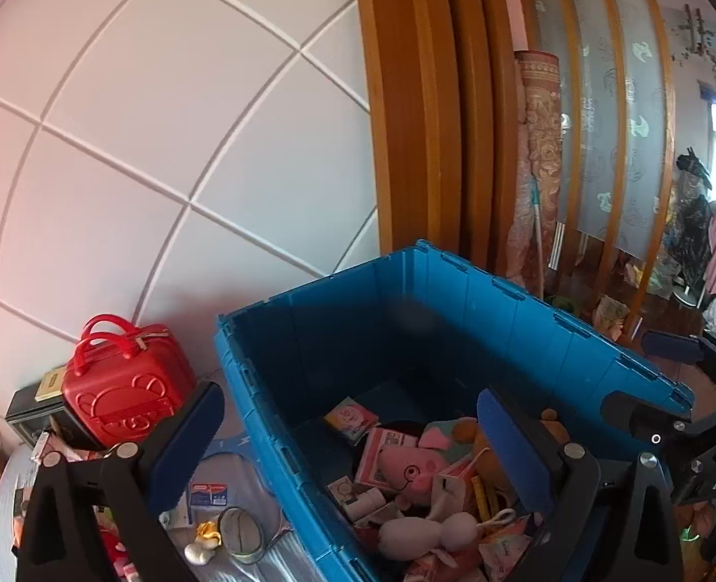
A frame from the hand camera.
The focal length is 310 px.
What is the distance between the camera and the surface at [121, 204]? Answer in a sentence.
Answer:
The depth of the surface at [121, 204] is 0.486m.
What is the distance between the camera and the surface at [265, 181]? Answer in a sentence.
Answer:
The depth of the surface at [265, 181] is 0.646m.
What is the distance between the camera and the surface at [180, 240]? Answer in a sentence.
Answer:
The depth of the surface at [180, 240] is 0.591m.
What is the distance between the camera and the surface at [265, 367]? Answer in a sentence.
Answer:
The depth of the surface at [265, 367] is 0.511m.
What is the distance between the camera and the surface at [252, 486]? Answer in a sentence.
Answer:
The depth of the surface at [252, 486] is 0.471m.
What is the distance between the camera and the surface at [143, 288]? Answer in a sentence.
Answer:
The depth of the surface at [143, 288] is 0.581m.
